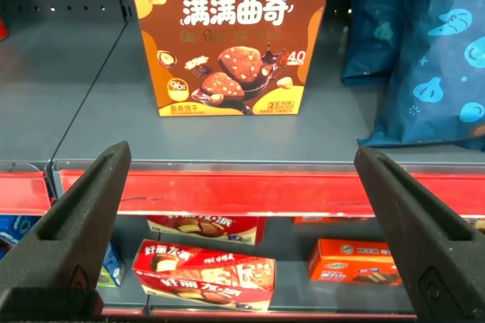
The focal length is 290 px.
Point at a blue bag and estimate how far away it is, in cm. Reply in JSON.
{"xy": [447, 106], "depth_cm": 20.6}
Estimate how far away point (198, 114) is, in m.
0.272
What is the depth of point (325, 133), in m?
0.258
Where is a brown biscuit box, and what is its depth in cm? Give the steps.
Pixel: (228, 46)
Edge pixels: (147, 58), (311, 58)
Apparent size = 311 - 147 = 164 px
Physical size ≈ 12.7 cm
Depth = focal length · physical size / apparent size = 290 · 12.7 / 164 = 22.5 cm
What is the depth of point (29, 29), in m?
0.421
